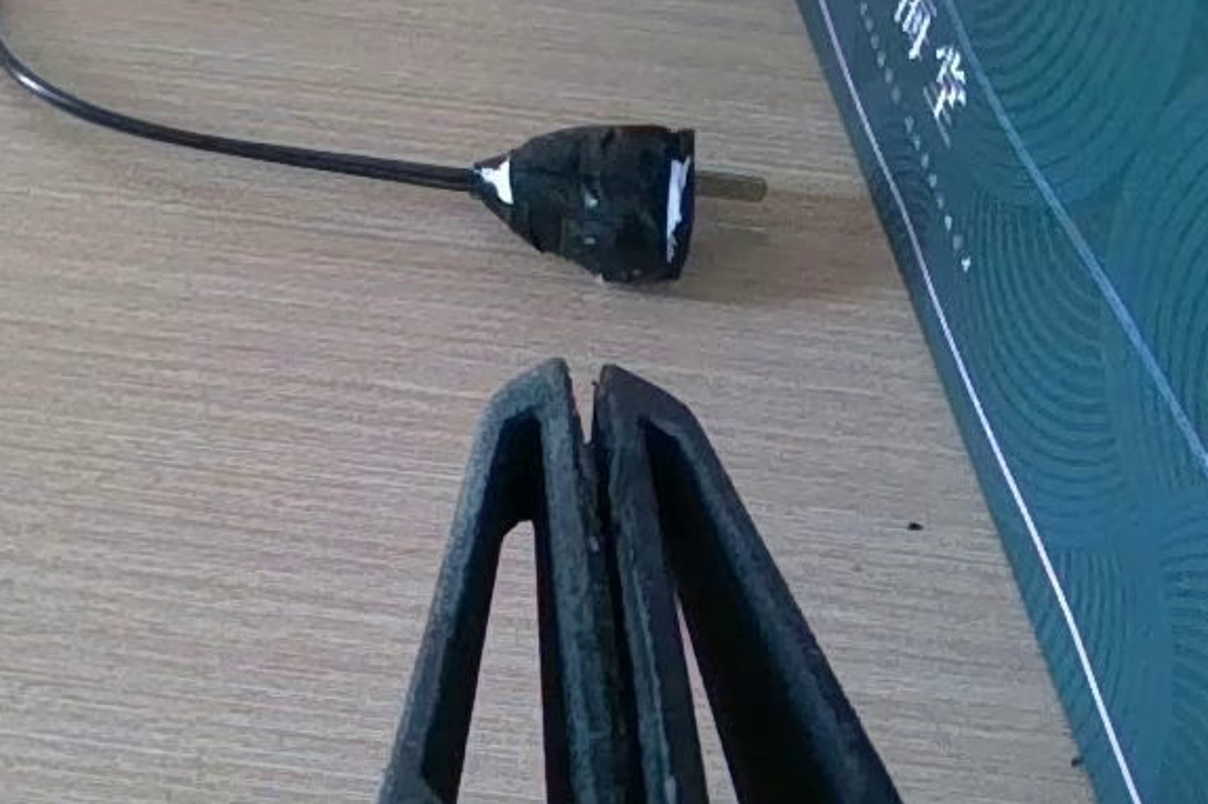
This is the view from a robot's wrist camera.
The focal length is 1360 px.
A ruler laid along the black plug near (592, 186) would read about 41 millimetres.
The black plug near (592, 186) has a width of 29 millimetres.
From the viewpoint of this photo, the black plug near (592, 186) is 269 millimetres away.
